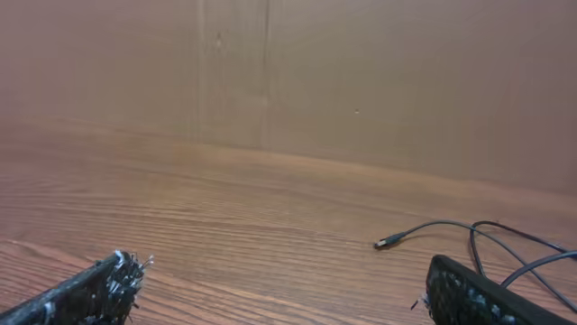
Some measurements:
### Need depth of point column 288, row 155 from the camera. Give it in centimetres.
~63.8 centimeters

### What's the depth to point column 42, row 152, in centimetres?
~57.3 centimeters

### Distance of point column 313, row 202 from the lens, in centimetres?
~47.5 centimeters

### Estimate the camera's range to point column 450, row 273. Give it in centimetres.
~8.3 centimeters

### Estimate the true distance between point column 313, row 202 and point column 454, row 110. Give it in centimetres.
~33.2 centimeters

